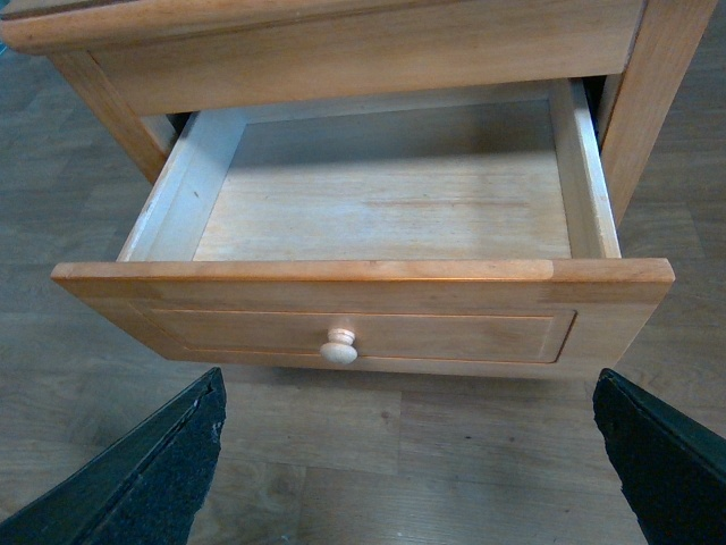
range to the top drawer at (373, 209) from gripper tips:
323 mm
